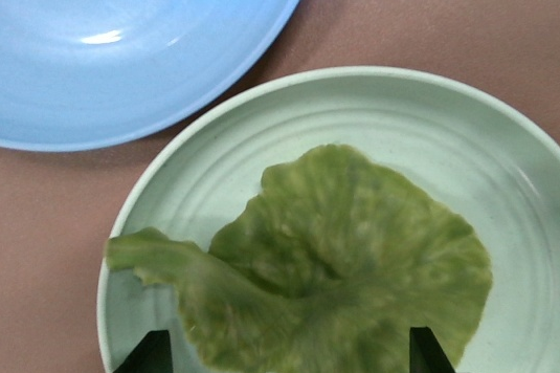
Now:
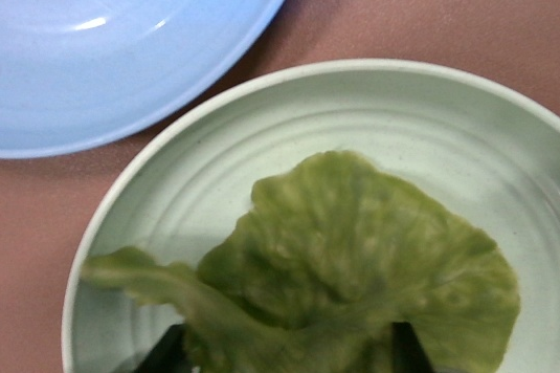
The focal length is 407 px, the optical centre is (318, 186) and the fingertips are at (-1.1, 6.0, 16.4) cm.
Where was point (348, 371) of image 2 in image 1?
[343, 340]
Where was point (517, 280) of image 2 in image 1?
[490, 259]
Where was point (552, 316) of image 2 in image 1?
[524, 291]
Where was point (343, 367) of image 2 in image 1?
[339, 336]
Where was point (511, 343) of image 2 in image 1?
[485, 312]
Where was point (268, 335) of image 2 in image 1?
[271, 302]
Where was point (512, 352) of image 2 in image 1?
[487, 320]
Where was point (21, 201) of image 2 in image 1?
[56, 190]
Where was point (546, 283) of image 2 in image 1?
[520, 261]
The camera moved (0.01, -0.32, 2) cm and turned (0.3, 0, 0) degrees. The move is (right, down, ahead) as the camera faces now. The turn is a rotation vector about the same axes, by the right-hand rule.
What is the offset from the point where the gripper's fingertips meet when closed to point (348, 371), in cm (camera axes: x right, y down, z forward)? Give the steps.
Same point in image 1: (343, 340)
Lens distortion: small
With the camera's turn undone = (343, 340) rotated by (-0.3, 0, 0) degrees = (343, 342)
Parallax in y = 342 − 371 = -29 px
Pixels from centre = 342 − 186 = 156 px
Depth = (focal length × move down − pixels from centre × move ahead) / parallax = (407 × (-0.32) − 156 × 2) / (-29) = (-130.24 − 312) / (-29) = -442.24 / (-29) = 15.2 cm
Right of the camera = (x − centre x) × depth / focal length = (348 − 318) × 15.2 / 407 = 1.1 cm
Down from the camera = (y − centre y) × depth / focal length = (371 − 186) × 15.2 / 407 = 6.9 cm
From the fingertips = (right, down, depth) − fingertips = (1.1, 6.9, 15.2) − (-1.1, 6.0, 16.4) = (2.2, 0.9, -1.2) cm
Between the fingers? maybe
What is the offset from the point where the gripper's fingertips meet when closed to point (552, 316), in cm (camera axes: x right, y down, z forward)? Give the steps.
Same point in image 1: (524, 291)
Lens distortion: small
With the camera's turn undone = (524, 291) rotated by (-0.3, 0, 0) degrees = (524, 293)
Parallax in x = 524 − 552 = -28 px
Pixels from centre = 524 − 318 = 206 px
Depth = (focal length × move right − pixels from centre × move ahead) / parallax = (407 × 0.01 − 206 × 2) / (-28) = (4.07 − 412) / (-28) = -407.93 / (-28) = 14.6 cm
Right of the camera ≈ 8.5 cm
Down from the camera ≈ 4.8 cm
From the fingertips = (right, down, depth) − fingertips = (8.5, 4.8, 14.6) − (-1.1, 6.0, 16.4) = (9.6, -1.2, -1.8) cm
Between the fingers? no
